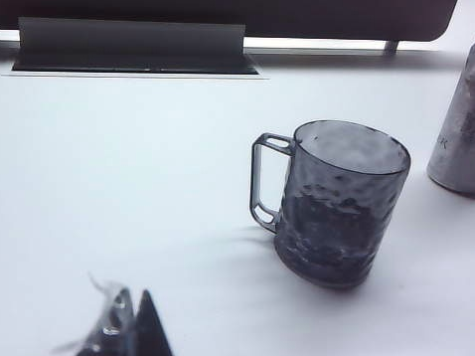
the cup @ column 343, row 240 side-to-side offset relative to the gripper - Right 12 centimetres.
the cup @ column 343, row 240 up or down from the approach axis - Down.
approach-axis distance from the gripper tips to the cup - 17 centimetres.
